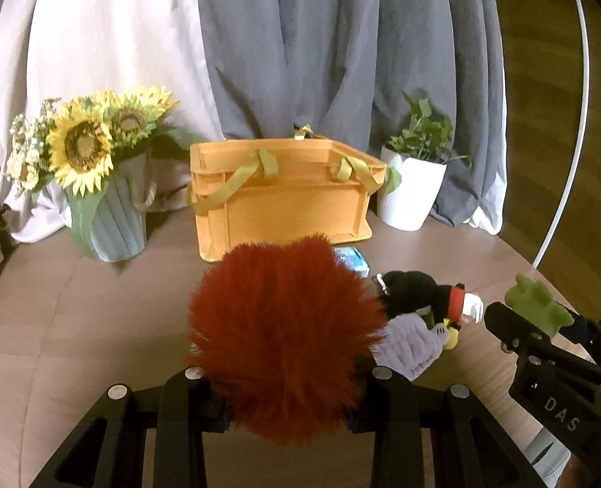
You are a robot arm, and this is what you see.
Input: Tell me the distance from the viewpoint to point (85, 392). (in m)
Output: 0.173 m.
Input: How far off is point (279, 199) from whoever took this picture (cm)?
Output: 36.1 cm.
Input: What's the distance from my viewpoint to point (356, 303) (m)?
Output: 0.081 m.
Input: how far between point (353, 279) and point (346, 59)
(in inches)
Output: 19.3 in.
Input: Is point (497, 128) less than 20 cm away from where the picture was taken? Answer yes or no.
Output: No.
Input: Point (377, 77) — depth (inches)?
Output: 20.1 in.
